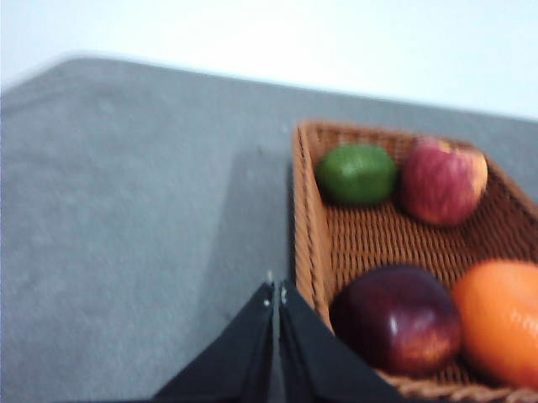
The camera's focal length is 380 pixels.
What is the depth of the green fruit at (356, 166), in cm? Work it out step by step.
Real size ≈ 5.9 cm
Edges: (356, 143), (356, 206)
Apparent size = 206 - 143 = 63 px
Distance = focal length * real size / apparent size = 380 * 5.9 / 63 = 35.6 cm
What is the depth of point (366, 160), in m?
0.34
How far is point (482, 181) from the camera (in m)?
0.33
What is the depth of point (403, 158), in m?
0.41
